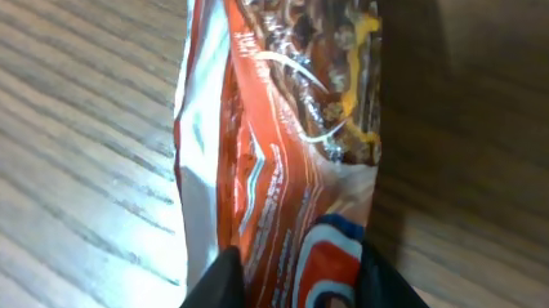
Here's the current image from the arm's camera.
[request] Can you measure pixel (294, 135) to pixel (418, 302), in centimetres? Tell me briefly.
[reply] The real-world distance between pixel (294, 135) and pixel (418, 302) is approximately 3.3 centimetres.
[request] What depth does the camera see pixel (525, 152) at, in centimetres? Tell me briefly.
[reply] The z-distance from the camera to pixel (525, 152) is 9.9 centimetres.
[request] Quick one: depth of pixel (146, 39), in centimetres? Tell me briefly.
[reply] The distance from the camera to pixel (146, 39) is 11.8 centimetres.
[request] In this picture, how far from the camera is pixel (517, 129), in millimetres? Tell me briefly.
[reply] The camera sees pixel (517, 129) at a depth of 98 millimetres.
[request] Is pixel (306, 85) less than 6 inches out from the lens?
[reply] yes
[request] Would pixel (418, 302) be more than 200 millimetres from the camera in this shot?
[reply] no
